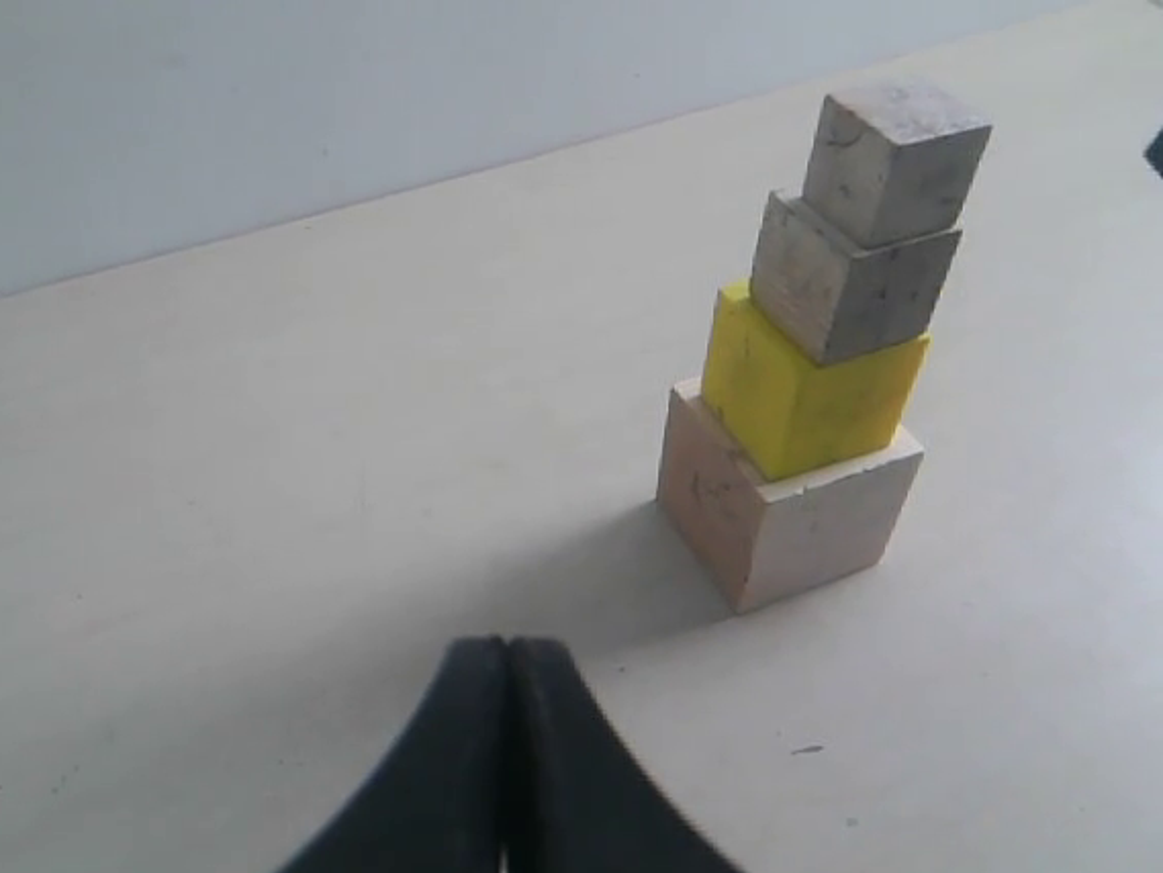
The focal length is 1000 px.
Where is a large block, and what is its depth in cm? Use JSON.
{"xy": [775, 540], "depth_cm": 43.4}
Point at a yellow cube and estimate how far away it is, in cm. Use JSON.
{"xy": [798, 414], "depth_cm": 39.4}
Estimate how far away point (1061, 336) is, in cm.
60.4
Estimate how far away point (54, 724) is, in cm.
43.5
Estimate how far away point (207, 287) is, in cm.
65.1
